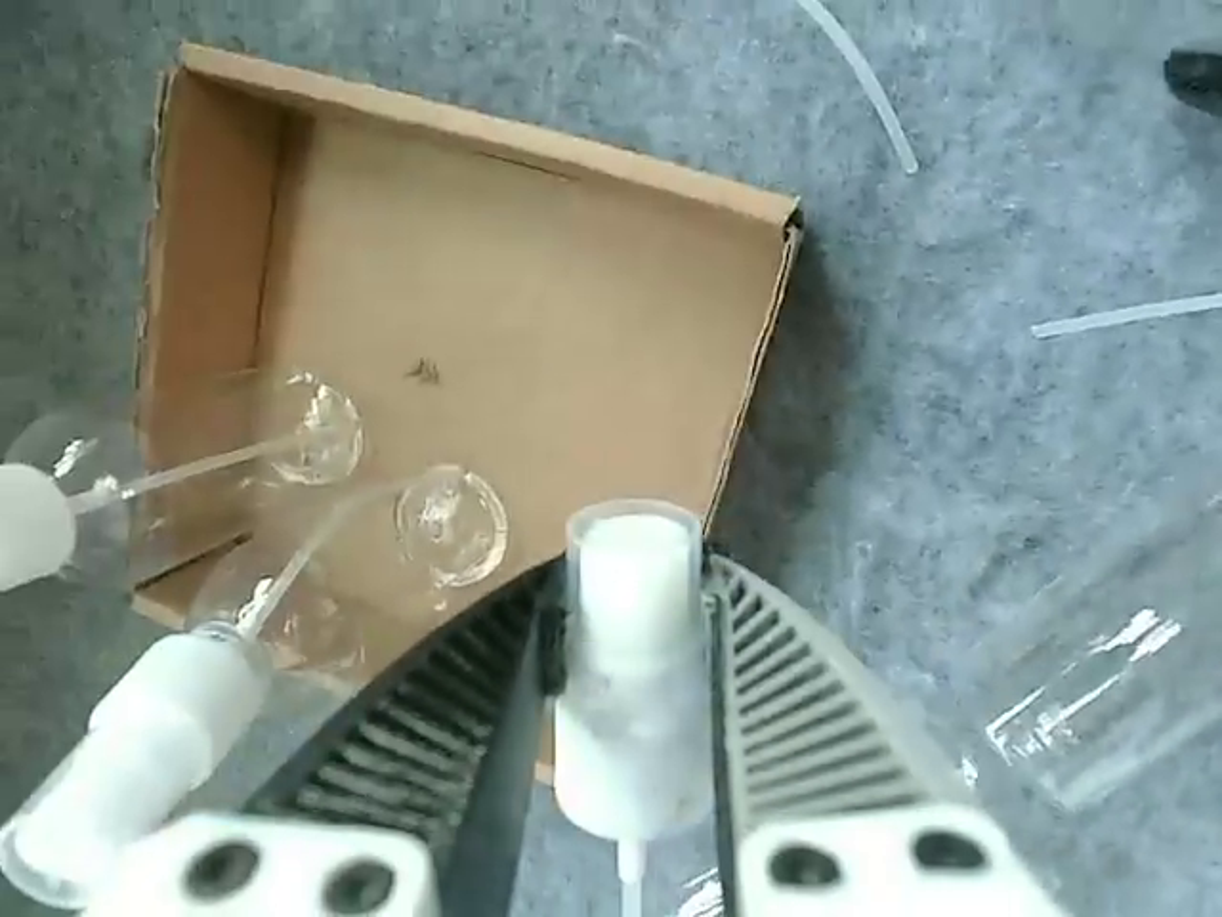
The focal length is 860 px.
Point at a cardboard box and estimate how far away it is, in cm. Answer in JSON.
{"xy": [346, 230], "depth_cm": 24.8}
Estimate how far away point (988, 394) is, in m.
0.213
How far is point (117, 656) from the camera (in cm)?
31.0
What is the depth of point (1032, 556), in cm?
21.9
